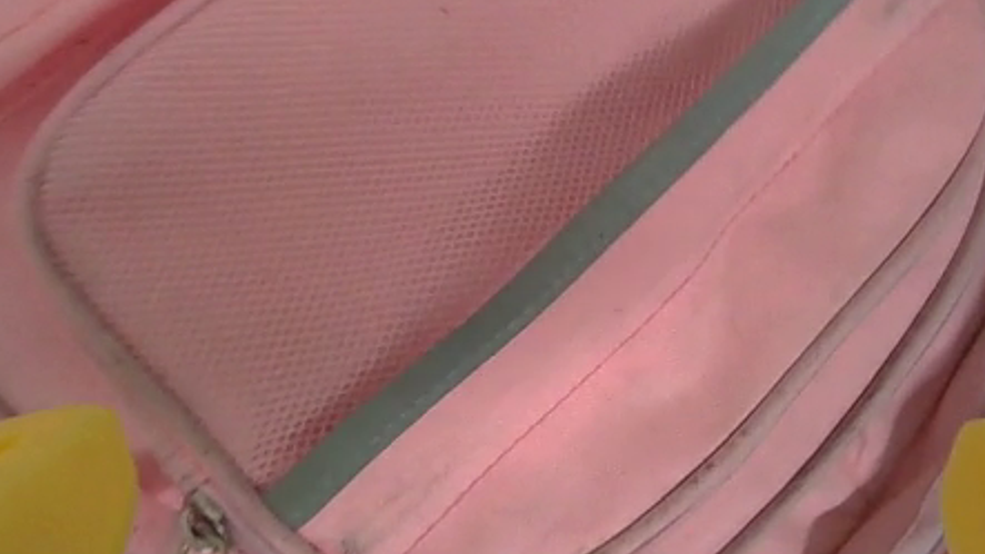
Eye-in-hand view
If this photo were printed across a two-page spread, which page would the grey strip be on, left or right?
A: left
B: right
A
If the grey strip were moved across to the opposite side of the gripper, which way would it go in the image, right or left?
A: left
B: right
B
